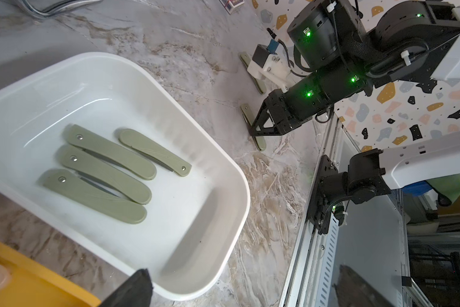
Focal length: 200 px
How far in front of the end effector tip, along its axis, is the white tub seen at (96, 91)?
approximately 18.1 centimetres
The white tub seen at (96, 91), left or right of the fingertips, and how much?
left 17.1 centimetres
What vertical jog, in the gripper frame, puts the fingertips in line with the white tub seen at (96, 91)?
up 5.2 centimetres
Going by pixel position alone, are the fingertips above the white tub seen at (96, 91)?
no
